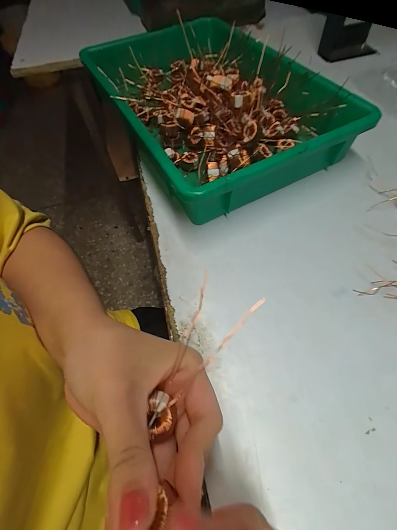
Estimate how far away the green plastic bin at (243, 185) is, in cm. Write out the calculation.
Endpoints: (174, 199), (378, 107)
Real size ~ 31.5 cm
Size in pixels = sqrt((378 - 174)**2 + (199 - 107)**2) = 224 px
Focal length ~ 250 px
Distance = focal length * real size / size in pixels = 250 * 31.5 / 224 = 35.2 cm
